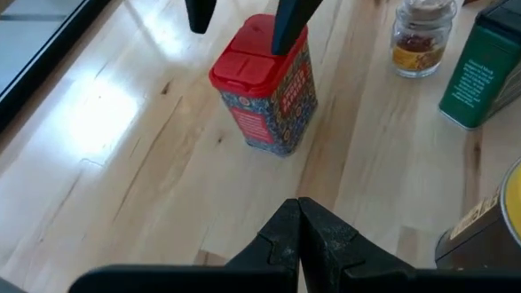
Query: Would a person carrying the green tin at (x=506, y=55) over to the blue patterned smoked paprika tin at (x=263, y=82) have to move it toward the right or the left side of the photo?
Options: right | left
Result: left
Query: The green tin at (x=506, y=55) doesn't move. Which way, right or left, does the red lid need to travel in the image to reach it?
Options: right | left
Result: right
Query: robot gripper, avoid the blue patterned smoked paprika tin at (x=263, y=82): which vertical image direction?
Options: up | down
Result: down
